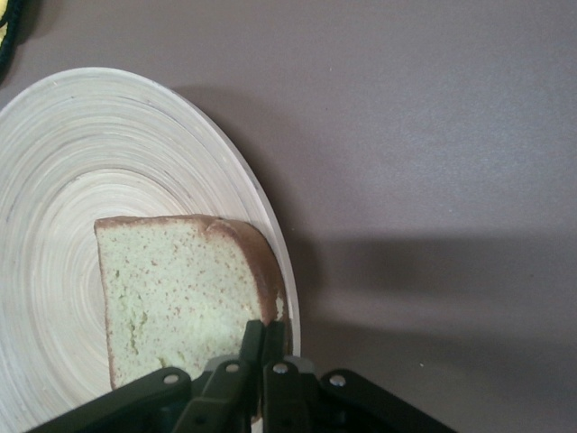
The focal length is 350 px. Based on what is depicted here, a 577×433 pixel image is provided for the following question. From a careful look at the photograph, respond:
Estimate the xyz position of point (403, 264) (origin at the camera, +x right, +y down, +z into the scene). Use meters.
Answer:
(0.058, 0.024, 0.180)

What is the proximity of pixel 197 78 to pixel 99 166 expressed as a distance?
0.09 meters

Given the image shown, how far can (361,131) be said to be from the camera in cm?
18.5

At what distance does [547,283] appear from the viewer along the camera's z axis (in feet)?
0.51

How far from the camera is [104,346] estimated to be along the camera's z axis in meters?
0.25

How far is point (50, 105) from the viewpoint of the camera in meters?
0.22

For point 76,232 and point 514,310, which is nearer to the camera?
point 514,310

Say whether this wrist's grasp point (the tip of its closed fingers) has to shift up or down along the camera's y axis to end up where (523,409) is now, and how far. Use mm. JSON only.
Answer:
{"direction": "down", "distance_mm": 30}

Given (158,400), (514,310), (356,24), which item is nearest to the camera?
(158,400)

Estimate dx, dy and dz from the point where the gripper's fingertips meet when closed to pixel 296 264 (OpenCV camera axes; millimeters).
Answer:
(14, -33, 39)

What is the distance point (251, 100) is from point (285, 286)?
0.11 m

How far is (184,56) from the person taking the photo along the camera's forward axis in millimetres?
227

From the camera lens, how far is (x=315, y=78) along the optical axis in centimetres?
19.3

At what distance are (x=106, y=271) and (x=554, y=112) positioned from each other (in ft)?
0.81

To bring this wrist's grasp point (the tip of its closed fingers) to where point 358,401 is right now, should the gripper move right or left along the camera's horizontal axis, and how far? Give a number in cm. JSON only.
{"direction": "right", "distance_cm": 3.0}

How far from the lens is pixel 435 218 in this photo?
17.3cm

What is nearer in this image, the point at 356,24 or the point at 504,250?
the point at 504,250

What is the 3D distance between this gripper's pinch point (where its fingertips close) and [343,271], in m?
0.06

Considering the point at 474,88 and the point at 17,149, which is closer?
the point at 474,88

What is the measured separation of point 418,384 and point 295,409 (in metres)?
0.12

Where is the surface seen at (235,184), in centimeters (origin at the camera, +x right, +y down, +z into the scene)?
(-2.8, -1.7, 18.1)

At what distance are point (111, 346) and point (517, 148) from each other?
0.25 meters

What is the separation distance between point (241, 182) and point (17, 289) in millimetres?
228

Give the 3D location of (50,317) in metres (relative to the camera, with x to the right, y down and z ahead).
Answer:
(-0.188, 0.078, 0.271)

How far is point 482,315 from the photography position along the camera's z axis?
167mm

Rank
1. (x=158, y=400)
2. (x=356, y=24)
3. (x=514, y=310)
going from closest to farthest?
(x=158, y=400), (x=514, y=310), (x=356, y=24)

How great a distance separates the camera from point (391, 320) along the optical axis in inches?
7.24
